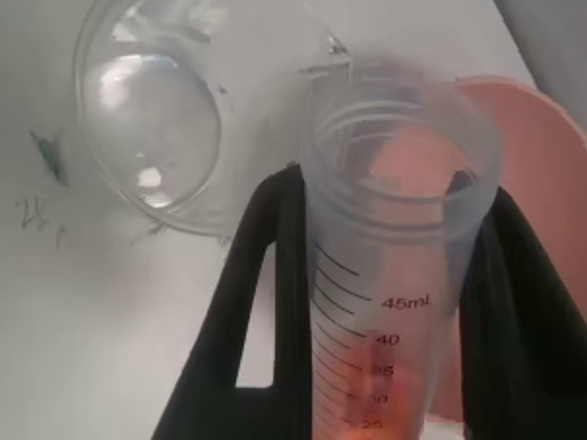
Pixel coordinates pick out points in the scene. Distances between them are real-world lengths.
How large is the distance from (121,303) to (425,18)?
8.35 inches

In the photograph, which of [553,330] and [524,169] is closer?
[553,330]

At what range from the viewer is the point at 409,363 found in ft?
0.399

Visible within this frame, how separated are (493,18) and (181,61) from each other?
185 millimetres

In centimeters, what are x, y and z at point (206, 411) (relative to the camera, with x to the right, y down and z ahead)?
(-1.1, 2.3, 7.8)

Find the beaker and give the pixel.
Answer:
[167,95]

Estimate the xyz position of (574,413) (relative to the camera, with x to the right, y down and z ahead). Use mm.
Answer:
(34, 24, 74)

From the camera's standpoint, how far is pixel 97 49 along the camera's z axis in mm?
264

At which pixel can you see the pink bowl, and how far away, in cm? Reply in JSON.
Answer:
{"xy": [576, 233], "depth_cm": 30.3}

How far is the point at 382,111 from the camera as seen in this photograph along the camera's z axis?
0.400 feet

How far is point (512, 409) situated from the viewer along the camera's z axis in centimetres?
7.6

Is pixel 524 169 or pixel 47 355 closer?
pixel 47 355

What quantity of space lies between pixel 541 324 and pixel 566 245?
241mm

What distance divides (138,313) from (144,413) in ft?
0.143

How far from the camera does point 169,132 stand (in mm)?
276

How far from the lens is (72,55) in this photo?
26.0 cm

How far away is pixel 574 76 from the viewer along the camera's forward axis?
345 mm

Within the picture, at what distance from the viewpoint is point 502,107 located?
0.277 meters

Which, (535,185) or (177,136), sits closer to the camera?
(177,136)
